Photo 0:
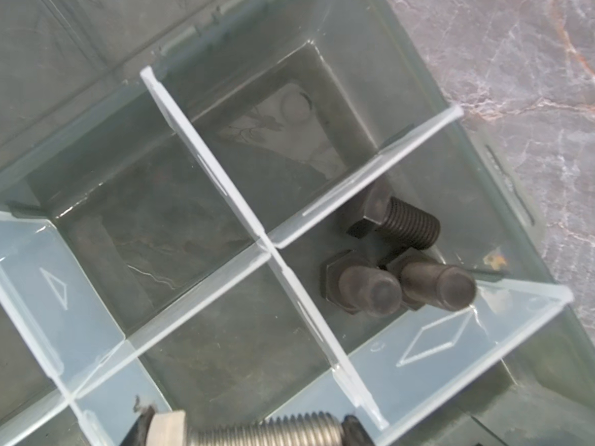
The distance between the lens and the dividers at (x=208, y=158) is 97 mm.
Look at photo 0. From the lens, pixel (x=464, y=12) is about 183 mm away.
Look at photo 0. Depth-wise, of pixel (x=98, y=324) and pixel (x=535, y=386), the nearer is pixel (x=98, y=324).
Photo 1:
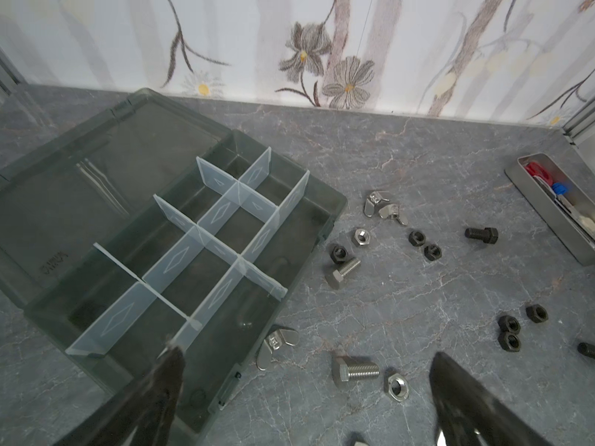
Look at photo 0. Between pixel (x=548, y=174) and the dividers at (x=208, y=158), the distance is 173 mm.
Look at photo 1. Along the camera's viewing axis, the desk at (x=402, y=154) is 463 mm out.
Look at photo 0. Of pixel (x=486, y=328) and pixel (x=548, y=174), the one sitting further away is pixel (x=548, y=174).
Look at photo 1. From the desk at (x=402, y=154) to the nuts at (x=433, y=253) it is 188 mm.
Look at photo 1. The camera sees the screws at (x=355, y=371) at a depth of 272 mm.
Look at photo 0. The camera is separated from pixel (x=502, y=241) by 135 mm.
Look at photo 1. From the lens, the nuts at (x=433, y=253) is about 369 mm away.
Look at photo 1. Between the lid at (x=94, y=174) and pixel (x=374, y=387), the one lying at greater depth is the lid at (x=94, y=174).
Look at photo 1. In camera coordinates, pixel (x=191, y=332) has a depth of 257 mm.
